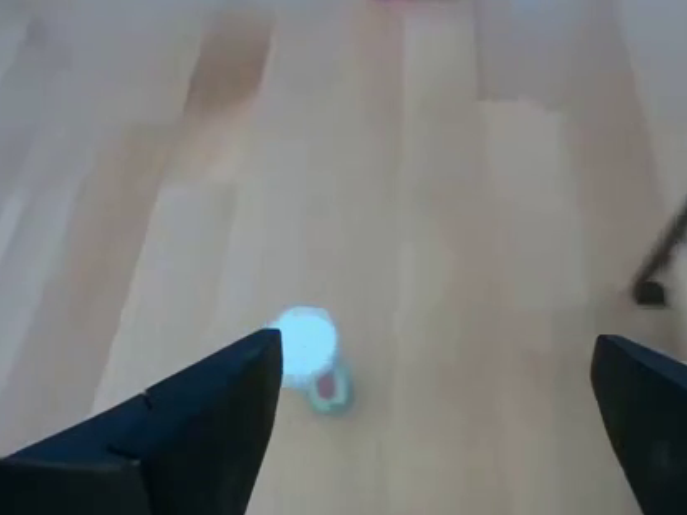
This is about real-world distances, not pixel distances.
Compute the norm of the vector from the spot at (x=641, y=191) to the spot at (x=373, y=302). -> 15.5cm.
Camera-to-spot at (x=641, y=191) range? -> 27.3cm.
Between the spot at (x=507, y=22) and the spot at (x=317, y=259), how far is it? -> 21.3cm.
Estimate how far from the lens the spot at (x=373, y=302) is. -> 26.6cm.
